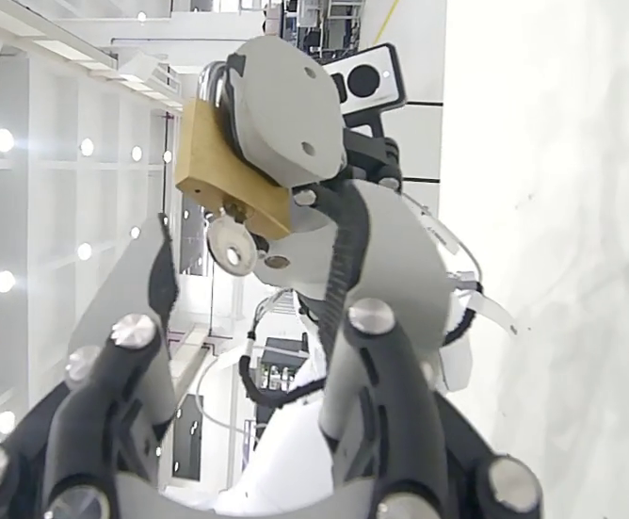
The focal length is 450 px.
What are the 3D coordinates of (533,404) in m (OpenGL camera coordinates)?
(0.172, -0.112, -0.392)

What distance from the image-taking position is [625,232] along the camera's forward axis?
28.9 centimetres

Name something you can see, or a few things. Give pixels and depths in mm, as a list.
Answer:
- rigid brass padlock [221, 164]: 159 mm

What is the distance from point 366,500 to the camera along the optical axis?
0.242 ft

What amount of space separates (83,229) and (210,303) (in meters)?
2.267

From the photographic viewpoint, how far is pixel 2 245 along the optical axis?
4284mm

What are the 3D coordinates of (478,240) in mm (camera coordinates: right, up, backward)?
(174, 21, -502)

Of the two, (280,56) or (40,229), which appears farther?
(40,229)

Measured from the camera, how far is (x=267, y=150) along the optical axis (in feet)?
0.529

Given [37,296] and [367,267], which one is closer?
[367,267]

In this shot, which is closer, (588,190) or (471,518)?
(471,518)

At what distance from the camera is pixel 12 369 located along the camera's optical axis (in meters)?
4.703

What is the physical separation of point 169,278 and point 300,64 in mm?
114

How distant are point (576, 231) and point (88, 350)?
339 millimetres

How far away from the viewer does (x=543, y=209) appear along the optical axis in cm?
37.8

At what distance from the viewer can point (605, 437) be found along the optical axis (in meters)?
0.304

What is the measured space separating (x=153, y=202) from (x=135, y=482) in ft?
24.955

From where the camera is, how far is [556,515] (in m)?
0.349
